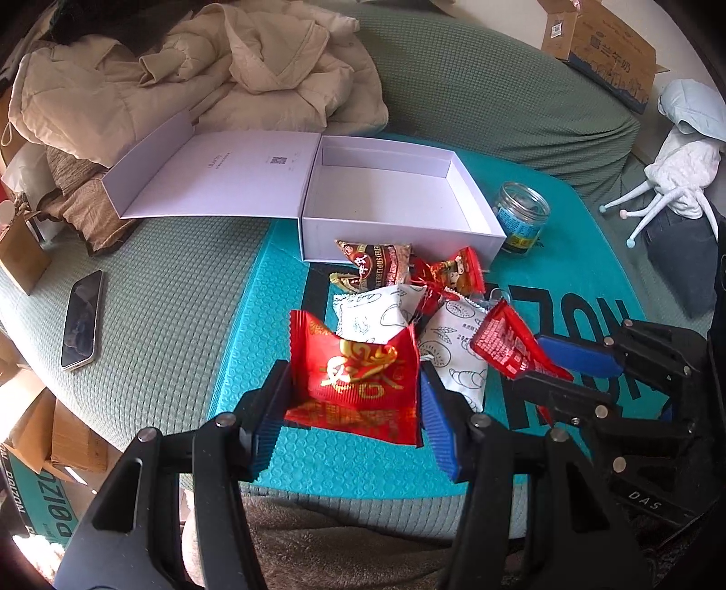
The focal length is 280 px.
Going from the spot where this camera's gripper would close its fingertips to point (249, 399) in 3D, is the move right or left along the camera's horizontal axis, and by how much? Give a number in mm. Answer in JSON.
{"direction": "left", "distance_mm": 36}

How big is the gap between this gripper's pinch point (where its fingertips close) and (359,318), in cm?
8.6

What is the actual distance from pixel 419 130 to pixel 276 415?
65.5 centimetres

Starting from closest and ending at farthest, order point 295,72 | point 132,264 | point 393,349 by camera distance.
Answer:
point 393,349
point 132,264
point 295,72

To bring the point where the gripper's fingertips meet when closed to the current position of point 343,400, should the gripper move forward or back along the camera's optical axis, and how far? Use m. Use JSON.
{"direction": "back", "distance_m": 0.033}

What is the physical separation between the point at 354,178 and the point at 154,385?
0.382 meters

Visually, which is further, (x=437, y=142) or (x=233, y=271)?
(x=437, y=142)

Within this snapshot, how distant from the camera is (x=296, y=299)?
26.9 centimetres

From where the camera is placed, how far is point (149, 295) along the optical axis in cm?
25.8

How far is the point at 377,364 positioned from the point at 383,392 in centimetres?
1.1

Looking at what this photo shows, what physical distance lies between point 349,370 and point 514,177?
58.0 centimetres

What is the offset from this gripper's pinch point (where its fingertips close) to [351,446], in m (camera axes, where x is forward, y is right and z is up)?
(0.059, -0.002, -0.083)

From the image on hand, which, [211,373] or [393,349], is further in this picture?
[211,373]

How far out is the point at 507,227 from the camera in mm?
310

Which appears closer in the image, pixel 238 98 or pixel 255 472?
pixel 255 472

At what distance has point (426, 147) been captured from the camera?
39.7cm

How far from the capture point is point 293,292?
0.896 ft

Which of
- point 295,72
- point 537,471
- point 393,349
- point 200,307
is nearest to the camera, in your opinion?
point 537,471

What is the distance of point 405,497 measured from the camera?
16.5 centimetres

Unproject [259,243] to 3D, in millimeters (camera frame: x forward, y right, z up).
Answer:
(317, -114, 58)

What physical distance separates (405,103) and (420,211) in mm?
348

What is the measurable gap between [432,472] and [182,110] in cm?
55.2

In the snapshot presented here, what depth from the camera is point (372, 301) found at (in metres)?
0.216

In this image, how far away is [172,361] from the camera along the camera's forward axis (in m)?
0.218

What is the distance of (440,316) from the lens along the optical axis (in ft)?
0.773

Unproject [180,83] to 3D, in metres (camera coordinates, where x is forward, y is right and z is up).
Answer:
(0.276, -0.270, 0.323)

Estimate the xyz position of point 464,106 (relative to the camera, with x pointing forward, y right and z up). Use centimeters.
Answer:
(48.7, 24.5, 41.4)
